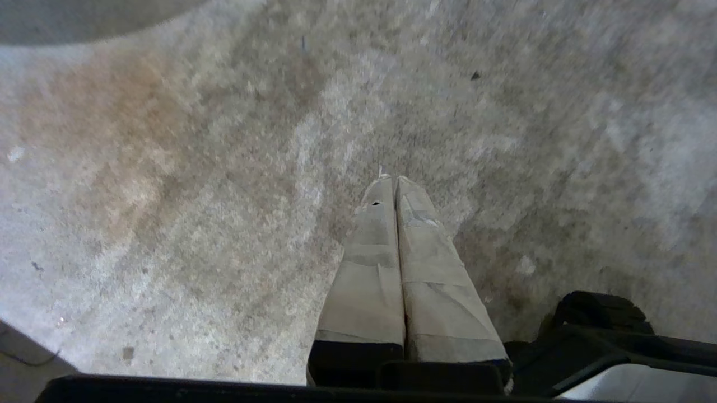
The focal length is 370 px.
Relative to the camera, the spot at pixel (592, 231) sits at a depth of 21.0 in.
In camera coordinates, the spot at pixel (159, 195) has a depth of 21.0 in.
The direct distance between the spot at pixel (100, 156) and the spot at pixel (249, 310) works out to 12.4 in.
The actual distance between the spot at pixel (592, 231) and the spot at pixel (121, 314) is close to 28.4 in.
